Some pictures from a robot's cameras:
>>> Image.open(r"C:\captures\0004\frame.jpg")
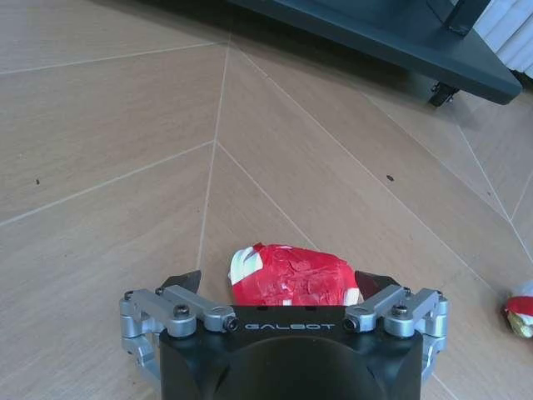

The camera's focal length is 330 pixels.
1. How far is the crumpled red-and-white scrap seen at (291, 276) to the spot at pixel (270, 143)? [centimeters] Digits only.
17.0
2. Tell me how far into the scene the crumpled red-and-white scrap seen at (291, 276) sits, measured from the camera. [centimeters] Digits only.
21.8
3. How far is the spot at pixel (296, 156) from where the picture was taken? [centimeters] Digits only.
34.8
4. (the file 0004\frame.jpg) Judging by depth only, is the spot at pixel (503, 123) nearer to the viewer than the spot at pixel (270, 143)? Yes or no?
No.
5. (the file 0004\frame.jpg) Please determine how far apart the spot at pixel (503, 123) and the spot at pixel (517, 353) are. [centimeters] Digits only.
49.8
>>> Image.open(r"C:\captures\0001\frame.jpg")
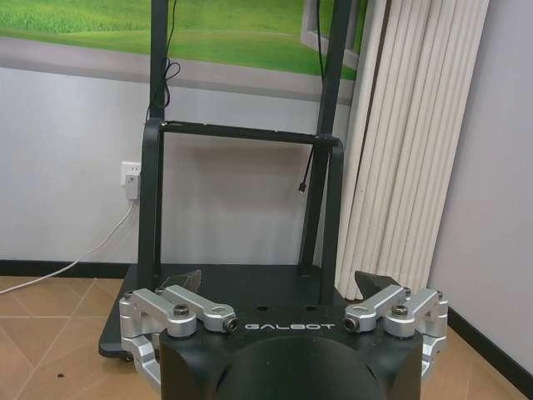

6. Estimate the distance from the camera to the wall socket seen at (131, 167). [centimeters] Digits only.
108.0
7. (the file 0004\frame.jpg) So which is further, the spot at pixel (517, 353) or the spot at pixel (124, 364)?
spot at pixel (517, 353)
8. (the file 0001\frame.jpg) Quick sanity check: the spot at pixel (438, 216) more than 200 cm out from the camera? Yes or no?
No.
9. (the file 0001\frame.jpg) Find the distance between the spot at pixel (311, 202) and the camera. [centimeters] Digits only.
110.2
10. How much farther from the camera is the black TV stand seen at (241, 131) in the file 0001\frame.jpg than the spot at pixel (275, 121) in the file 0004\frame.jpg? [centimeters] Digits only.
45.1
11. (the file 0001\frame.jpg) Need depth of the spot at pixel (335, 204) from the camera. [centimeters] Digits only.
94.8
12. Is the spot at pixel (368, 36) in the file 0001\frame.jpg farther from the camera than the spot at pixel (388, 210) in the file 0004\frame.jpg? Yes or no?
Yes.
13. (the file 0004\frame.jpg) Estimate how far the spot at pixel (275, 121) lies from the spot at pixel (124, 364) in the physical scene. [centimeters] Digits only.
27.8
